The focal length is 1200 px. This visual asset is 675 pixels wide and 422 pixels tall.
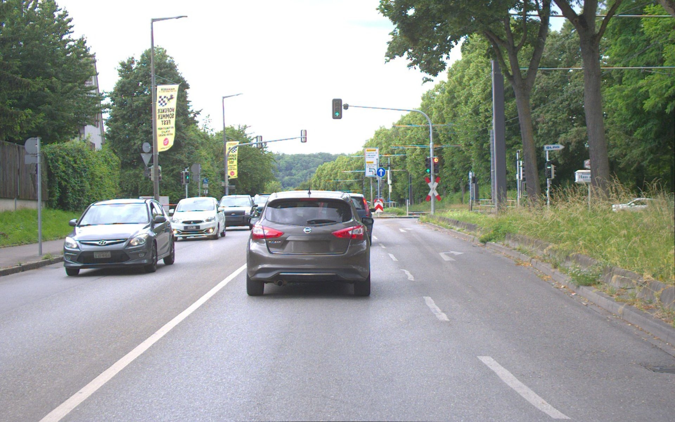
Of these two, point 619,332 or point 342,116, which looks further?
point 342,116

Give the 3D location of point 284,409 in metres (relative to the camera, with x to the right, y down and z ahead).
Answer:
(-0.34, 1.38, 8.25)

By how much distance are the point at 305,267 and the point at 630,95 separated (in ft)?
151

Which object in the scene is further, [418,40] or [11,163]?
[11,163]

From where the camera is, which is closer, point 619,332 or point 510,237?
point 619,332

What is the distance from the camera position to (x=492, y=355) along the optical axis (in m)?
11.2

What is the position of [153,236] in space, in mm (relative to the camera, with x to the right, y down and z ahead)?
(-3648, 596, 24117)

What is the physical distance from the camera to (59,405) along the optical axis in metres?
8.58

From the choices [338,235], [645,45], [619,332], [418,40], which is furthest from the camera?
[645,45]

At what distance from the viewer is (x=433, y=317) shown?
14445mm

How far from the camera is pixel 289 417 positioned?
26.3 feet

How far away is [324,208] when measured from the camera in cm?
1672

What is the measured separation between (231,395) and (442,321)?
17.9 ft

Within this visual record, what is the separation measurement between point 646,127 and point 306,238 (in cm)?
5202

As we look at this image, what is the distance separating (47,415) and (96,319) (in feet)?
21.5

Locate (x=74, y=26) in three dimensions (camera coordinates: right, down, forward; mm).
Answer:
(-12413, -8537, 57422)

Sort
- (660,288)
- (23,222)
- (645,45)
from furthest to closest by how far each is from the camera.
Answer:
(645,45)
(23,222)
(660,288)

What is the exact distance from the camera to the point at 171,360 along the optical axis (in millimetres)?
10717

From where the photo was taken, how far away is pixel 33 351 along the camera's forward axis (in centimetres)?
1180

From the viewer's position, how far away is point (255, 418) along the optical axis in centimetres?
802

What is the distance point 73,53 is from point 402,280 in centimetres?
3913

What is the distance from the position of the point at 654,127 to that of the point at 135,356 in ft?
174

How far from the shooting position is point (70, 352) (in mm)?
11575
